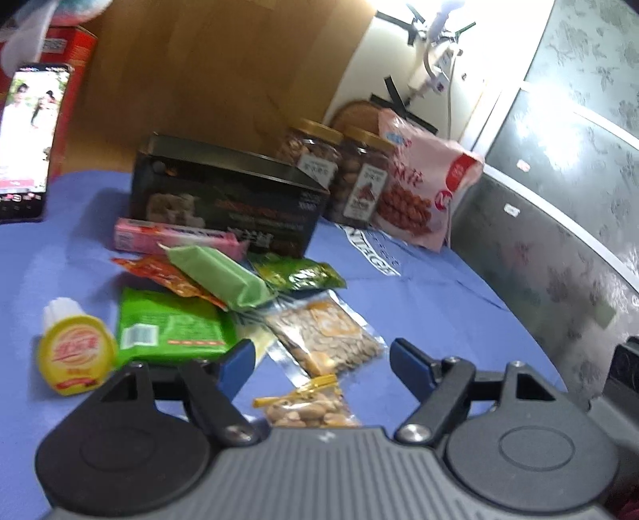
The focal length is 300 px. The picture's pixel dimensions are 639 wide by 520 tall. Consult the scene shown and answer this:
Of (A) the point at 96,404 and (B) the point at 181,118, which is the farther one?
(B) the point at 181,118

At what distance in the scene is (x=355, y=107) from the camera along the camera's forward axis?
1.595 feet

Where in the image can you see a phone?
[28,139]

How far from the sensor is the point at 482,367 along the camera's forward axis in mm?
303

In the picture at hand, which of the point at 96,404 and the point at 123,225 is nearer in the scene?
the point at 96,404

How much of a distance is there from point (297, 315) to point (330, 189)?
30.4 cm

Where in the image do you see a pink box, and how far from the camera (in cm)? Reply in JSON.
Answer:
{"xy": [171, 236], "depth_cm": 23.1}

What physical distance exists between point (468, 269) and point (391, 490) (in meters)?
0.641

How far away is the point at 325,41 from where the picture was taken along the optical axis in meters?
0.377

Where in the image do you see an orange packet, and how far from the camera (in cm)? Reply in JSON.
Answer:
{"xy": [159, 272], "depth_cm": 18.4}

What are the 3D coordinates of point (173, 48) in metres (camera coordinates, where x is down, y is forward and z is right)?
(-0.316, 0.284, -0.212)

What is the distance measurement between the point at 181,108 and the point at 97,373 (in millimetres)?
390

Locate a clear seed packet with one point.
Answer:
(324, 335)

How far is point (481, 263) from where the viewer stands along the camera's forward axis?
67.0 centimetres

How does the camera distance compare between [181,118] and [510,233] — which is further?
[510,233]

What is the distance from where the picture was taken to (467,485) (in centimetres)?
4.1

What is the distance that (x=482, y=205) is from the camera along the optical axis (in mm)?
669

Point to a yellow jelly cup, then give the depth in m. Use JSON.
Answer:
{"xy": [76, 355], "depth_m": 0.104}

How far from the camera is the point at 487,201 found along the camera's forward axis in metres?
0.657

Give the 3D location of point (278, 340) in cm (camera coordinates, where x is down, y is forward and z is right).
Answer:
(4.8, 21.5, -3.5)

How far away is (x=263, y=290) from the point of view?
22.0 cm

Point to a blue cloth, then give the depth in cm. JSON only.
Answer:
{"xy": [419, 304], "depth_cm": 36.8}

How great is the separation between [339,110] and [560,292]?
1.966 feet
